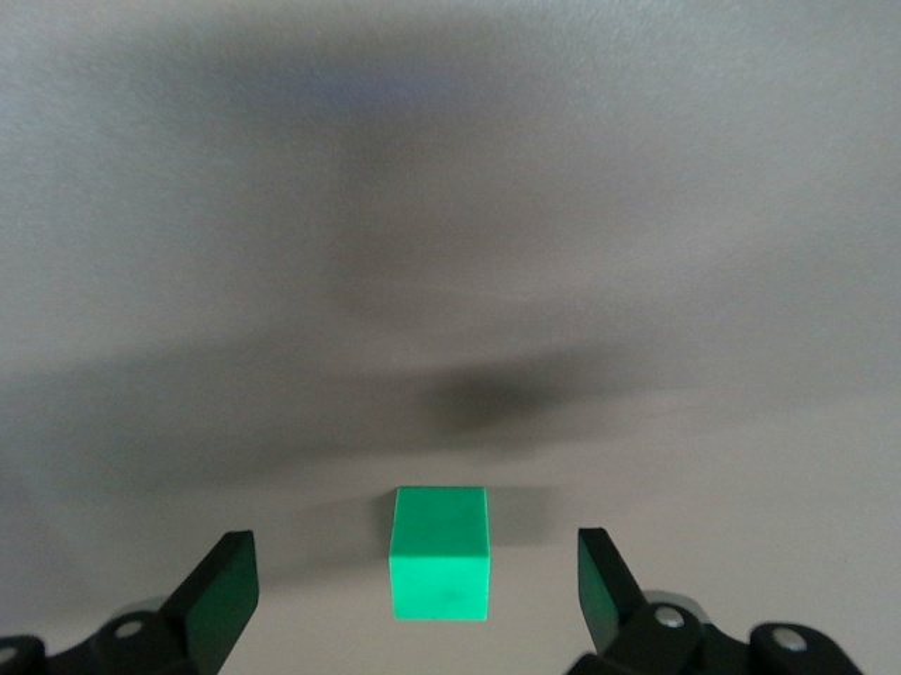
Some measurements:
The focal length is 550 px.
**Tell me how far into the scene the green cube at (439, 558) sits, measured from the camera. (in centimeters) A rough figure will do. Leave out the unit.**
20

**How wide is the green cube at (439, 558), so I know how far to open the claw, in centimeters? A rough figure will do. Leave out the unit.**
4

